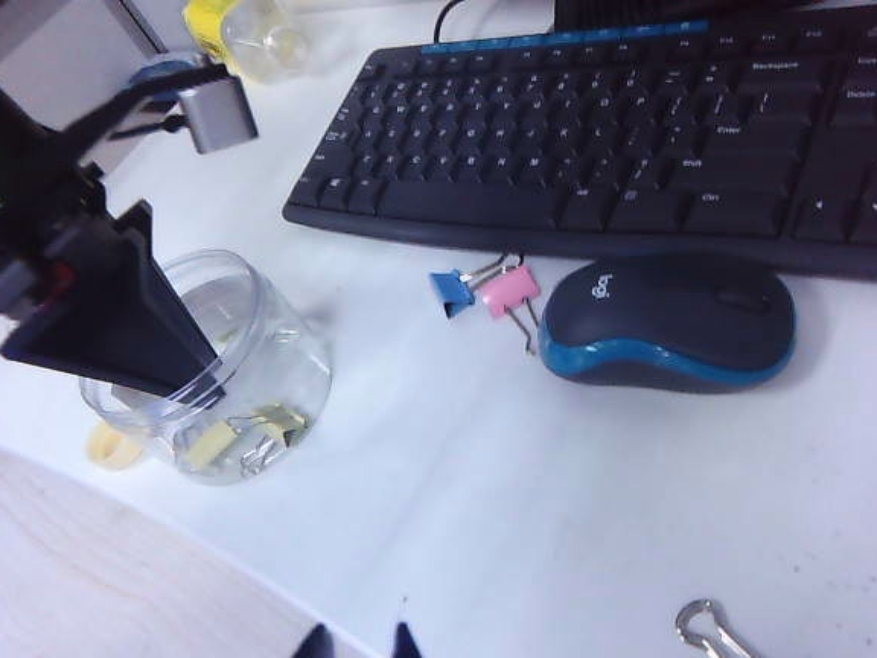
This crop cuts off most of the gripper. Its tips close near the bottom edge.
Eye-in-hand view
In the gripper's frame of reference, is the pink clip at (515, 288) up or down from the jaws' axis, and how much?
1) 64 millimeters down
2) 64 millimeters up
1)
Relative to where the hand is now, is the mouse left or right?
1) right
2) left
1)
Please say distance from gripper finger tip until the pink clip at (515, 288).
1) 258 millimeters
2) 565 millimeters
1)
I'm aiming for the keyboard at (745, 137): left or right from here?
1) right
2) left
1)
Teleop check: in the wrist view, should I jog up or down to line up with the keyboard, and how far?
7 millimeters up
